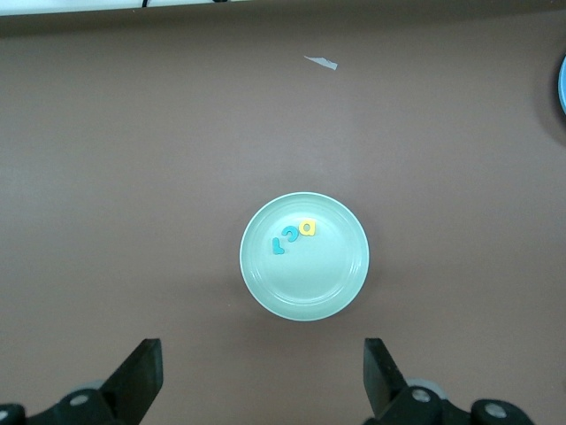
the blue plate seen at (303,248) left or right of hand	right
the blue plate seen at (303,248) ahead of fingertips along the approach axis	378 mm
